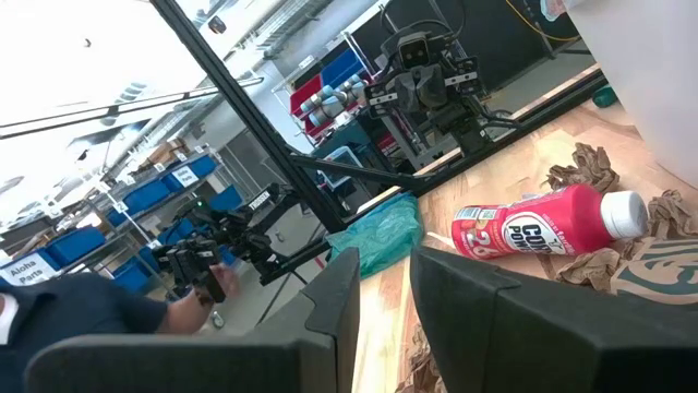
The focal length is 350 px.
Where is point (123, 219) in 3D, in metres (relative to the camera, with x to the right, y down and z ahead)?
(-2.063, 0.188, 3.190)

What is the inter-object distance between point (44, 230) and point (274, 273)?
3362mm

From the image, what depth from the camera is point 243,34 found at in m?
4.577

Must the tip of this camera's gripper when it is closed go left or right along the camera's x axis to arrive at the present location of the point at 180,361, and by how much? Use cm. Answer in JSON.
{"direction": "left", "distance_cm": 2.8}

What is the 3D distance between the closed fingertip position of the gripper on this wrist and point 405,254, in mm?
478

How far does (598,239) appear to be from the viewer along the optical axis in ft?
0.995

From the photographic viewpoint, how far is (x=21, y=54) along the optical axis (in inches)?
116.29

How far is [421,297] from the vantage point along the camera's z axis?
0.095 m

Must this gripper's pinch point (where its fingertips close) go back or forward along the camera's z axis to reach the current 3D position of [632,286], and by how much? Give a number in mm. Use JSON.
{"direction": "forward", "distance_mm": 113}

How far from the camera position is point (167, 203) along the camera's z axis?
381.6 cm

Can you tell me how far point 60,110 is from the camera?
11.665 feet

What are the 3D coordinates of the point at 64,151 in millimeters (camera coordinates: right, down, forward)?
(-3233, -543, 3959)

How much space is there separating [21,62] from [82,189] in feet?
4.094

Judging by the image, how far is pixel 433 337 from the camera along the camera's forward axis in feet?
0.288

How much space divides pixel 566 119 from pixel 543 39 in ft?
14.481

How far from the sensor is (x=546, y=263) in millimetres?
362

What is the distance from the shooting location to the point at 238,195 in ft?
15.563

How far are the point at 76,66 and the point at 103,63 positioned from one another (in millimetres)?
252

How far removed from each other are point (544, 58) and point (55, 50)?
5116mm

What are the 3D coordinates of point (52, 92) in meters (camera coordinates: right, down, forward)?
(-2.880, -1.033, 3.386)

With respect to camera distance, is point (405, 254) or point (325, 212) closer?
point (405, 254)

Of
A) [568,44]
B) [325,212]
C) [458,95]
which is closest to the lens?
[458,95]

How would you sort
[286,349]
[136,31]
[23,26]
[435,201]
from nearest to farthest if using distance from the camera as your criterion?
[286,349], [435,201], [23,26], [136,31]

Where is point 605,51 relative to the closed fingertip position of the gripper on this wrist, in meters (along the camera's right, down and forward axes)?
(0.216, -0.149, 0.202)

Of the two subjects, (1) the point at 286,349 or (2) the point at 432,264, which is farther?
(2) the point at 432,264

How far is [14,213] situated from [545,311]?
462.5cm
